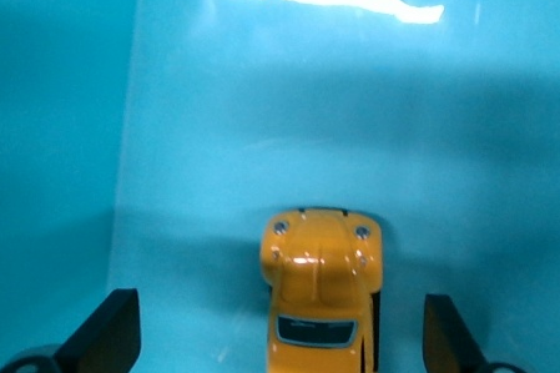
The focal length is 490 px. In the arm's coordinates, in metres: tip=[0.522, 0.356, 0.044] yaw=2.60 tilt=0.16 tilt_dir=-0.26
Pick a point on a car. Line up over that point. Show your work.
Car: at (319, 334)
Spot straight below the gripper: (294, 294)
Gap right in the picture ≈ 0.011 m
Gap up in the picture ≈ -0.012 m
Picture right, in the arm's axes = (cos(yaw), sin(yaw)) = (cos(2.60), sin(2.60)) = (-0.857, 0.516)
Picture up, in the arm's axes = (-sin(yaw), cos(yaw)) = (-0.516, -0.857)
Move = gap right * picture right + gap up * picture up = 0.011 * (-0.857, 0.516) + (-0.012) * (-0.516, -0.857) = (-0.003, 0.016) m
Goal = tip + move = (0.522, 0.356) + (-0.003, 0.016) = (0.519, 0.372) m
Distance to move = sqrt((-0.003)^2 + 0.016^2) = 0.016 m
Lined up before moving (within 0.02 m)? 0.016 < 0.02, so yes
